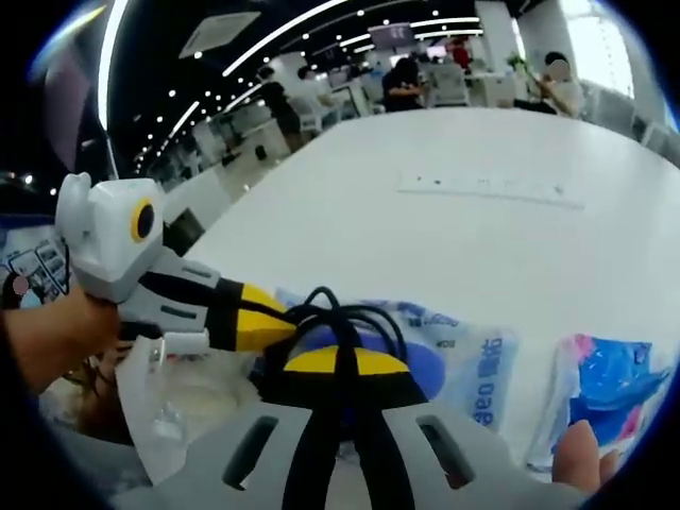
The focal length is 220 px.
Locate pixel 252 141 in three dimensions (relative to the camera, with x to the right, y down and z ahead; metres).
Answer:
(-2.002, -2.364, 4.199)

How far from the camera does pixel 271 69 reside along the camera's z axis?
2351mm

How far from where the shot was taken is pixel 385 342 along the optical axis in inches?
6.33

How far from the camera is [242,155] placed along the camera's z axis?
14.459 ft

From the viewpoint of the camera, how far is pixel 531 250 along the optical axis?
171 mm

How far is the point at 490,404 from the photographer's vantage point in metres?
0.089

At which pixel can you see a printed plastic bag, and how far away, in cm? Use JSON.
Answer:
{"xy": [473, 356], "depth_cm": 12.4}

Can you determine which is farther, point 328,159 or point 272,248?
point 328,159

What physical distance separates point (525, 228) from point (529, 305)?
0.099 m

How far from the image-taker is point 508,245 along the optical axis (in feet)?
0.615

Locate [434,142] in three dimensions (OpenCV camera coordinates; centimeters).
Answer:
(19.6, -23.7, 42.8)

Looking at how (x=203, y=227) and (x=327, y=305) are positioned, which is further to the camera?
(x=203, y=227)

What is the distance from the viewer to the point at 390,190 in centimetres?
33.3

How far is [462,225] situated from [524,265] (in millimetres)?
86

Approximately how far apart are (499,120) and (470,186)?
1.381ft

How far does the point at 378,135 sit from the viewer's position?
577 millimetres

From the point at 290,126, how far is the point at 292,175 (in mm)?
3035

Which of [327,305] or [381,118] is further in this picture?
[381,118]
